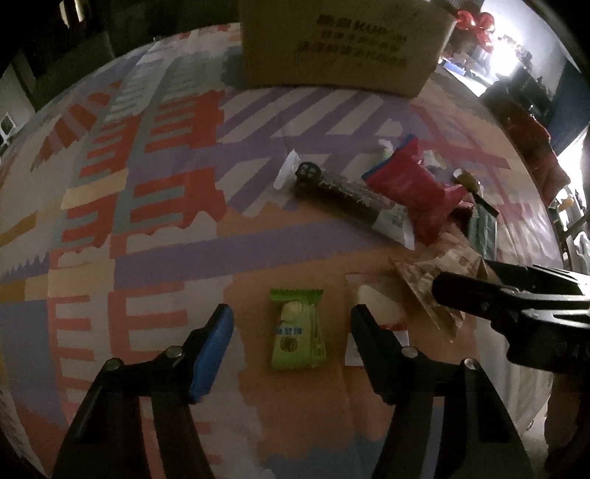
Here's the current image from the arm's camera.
Q: Find the depth of the point at (372, 248). Answer in centimeters. Roughly is fine. Answer in a sentence.
A: The z-distance from the camera to the point at (372, 248) is 15cm.
Q: From this vantage point, how far off is the point at (408, 206)? Answer in centimeters. Roughly is fine. Answer in a sentence.
A: From the viewpoint of this photo, the point at (408, 206) is 14cm away.
Q: What distance is the point at (288, 234) from the camera at? Answer in centimeters. Roughly is fine. Answer in a sentence.
A: The point at (288, 234) appears at a camera distance of 15cm.
Q: Please determine whether the point at (482, 284) is closer to the camera than the point at (337, 179).
A: Yes.
Q: How much is the distance from the point at (337, 179) to the point at (482, 284)? Answer in centimeters. Roughly is fine. Answer in a sentence.
A: As the crow flies, the point at (337, 179) to the point at (482, 284) is 11cm.
Q: Estimate how far from the lens the point at (400, 279) is. Answer in centimeters. Roughly is fine. Answer in a sentence.
A: The point at (400, 279) lies at roughly 14cm from the camera.
